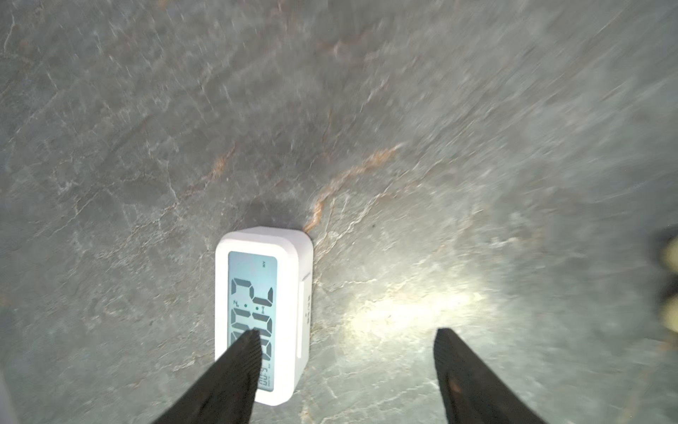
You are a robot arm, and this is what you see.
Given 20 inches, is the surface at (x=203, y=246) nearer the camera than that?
yes
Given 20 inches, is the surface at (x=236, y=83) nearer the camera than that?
yes
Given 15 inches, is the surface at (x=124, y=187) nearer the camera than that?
yes
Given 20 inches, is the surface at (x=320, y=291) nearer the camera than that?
yes
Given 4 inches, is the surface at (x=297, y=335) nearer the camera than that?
no
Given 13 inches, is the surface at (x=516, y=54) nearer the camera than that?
yes
